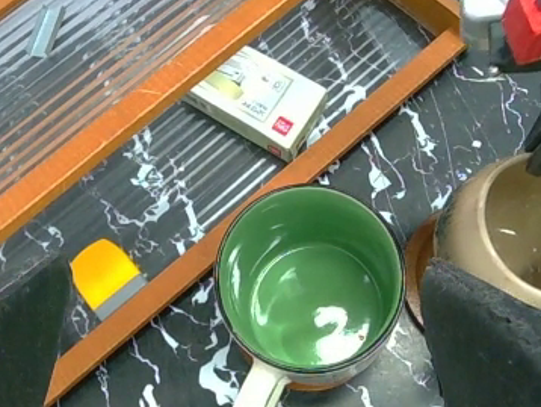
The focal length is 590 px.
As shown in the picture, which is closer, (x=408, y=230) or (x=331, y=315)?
(x=331, y=315)

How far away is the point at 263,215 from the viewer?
0.344m

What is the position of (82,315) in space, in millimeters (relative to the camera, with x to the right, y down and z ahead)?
(-142, 84, 443)

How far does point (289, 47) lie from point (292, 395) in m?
0.281

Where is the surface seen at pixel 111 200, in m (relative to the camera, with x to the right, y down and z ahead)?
(-0.128, -0.002, 0.473)

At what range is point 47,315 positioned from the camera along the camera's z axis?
0.134 m

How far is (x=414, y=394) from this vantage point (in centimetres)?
40.0

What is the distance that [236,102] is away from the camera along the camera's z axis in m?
0.444

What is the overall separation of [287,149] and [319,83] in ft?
0.277

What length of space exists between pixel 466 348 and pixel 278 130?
33.0cm

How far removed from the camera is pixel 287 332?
0.401 m

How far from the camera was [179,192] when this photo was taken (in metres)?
0.469

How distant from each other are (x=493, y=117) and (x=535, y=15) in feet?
1.001

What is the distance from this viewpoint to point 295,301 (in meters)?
0.409

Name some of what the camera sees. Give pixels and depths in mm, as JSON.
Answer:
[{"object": "small box", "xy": [257, 102], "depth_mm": 443}, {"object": "wooden rack", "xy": [154, 8], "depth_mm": 345}, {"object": "green mug", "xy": [309, 288], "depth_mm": 411}]

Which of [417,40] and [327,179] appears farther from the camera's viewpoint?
[417,40]

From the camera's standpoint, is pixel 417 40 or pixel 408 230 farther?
pixel 417 40

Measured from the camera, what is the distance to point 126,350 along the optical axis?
43.2cm
